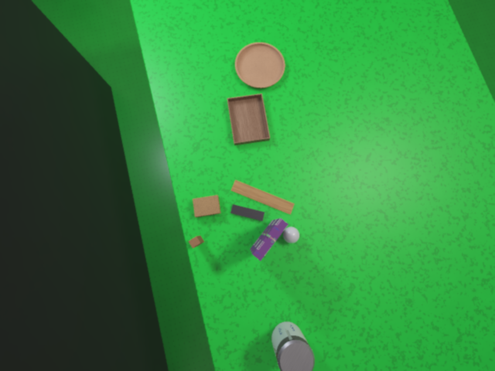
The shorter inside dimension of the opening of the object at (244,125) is 9 cm.
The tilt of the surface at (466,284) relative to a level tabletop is 0 deg.
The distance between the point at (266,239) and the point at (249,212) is 15 cm.
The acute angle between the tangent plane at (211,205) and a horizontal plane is 0 deg.
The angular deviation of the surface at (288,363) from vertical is 90 deg.
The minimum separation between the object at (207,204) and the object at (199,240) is 5 cm.
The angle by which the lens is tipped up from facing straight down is 10 deg.
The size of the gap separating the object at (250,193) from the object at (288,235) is 3 cm.
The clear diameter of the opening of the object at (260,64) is 13 cm.
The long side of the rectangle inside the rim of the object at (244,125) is 12 cm.
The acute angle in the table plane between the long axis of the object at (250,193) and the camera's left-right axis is 22 deg.
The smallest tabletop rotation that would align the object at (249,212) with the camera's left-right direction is 14 deg.
